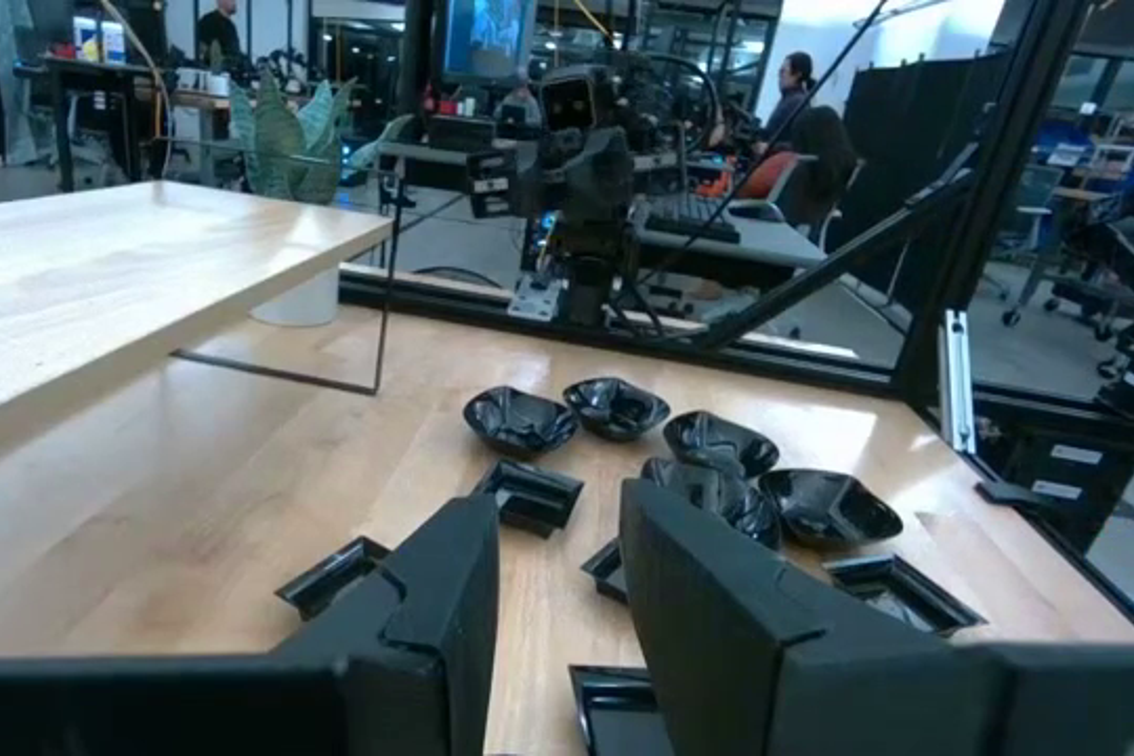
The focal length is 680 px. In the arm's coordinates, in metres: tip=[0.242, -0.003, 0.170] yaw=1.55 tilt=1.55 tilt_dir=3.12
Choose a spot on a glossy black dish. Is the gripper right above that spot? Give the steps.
Glossy black dish: at (834, 515)
Where the gripper would land: below the image
Error right in the image ≈ 0.231 m
Error up in the image ≈ 0.279 m
Image right, in the arm's axes = (cos(yaw), sin(yaw)) = (cos(1.55), sin(1.55)) = (0.021, 1.000)
Image up, in the arm's axes = (-sin(yaw), cos(yaw)) = (-1.000, 0.021)
Move = error right · image right + error up · image up = 0.231 · (0.021, 1.000) + 0.279 · (-1.000, 0.021) = (-0.274, 0.237) m
New position = tip + move = (0.242, -0.003) + (-0.274, 0.237) = (-0.032, 0.234) m
Distance to move = √((-0.274)² + 0.237²) = 0.362 m
Lined up (within 0.02 m)? 0.362 ≥ 0.02, so no
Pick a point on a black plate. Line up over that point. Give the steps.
Black plate: at (521, 423)
Where the gripper would land: below the image
Error right in the image ≈ 0.033 m
Error up in the image ≈ 0.370 m
Image right, in the arm's axes = (cos(yaw), sin(yaw)) = (cos(1.55), sin(1.55)) = (0.021, 1.000)
Image up, in the arm's axes = (-sin(yaw), cos(yaw)) = (-1.000, 0.021)
Move = error right · image right + error up · image up = 0.033 · (0.021, 1.000) + 0.370 · (-1.000, 0.021) = (-0.369, 0.041) m
New position = tip + move = (0.242, -0.003) + (-0.369, 0.041) = (-0.127, 0.038) m
Distance to move = √((-0.369)² + 0.041²) = 0.371 m
Lined up already (within 0.02 m)? 0.371 ≥ 0.02, so no
